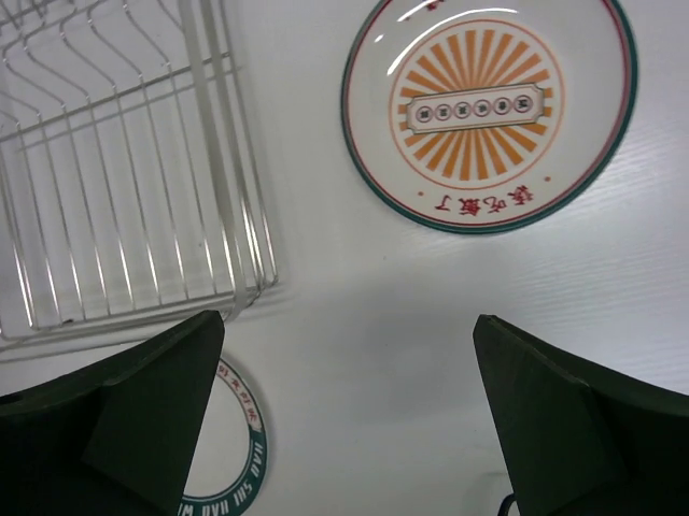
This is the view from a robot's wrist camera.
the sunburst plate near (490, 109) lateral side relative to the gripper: Right
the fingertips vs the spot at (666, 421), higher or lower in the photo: Higher
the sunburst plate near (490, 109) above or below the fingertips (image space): Above
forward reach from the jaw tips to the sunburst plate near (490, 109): 20.9 cm
